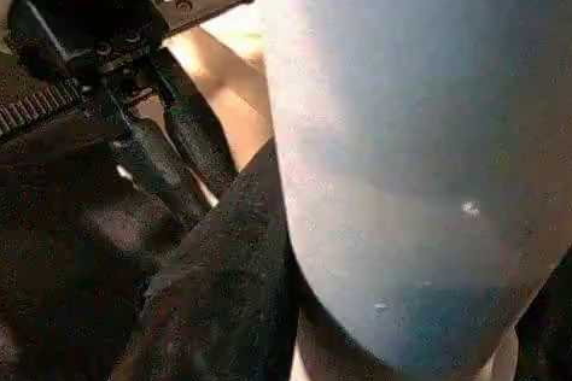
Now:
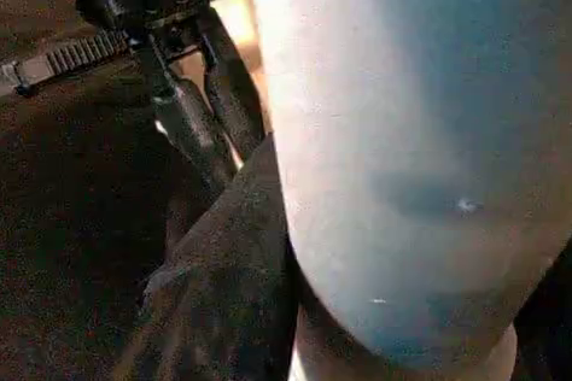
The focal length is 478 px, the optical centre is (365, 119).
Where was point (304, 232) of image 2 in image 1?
on the gripper
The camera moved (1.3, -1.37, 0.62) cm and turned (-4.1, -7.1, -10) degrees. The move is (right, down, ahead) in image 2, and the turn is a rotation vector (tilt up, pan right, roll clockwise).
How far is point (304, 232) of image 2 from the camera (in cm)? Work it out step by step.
Same point in image 1: it moves with the camera, so can't triangulate
Estimated depth ≈ 6.8 cm
